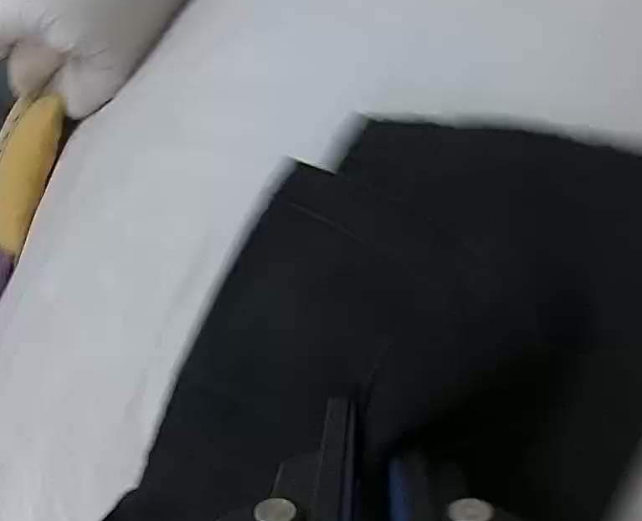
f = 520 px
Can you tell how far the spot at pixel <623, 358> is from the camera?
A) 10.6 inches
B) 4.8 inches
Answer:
B)
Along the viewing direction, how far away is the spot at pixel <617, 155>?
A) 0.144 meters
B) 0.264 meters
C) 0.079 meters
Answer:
A)
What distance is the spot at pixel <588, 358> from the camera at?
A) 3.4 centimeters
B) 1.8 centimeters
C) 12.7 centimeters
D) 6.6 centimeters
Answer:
C)
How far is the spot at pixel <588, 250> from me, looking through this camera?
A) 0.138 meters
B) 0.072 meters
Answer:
A)
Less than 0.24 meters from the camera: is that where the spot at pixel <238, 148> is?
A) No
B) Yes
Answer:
A)
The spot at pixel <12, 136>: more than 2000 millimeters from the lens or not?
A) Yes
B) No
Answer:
B)
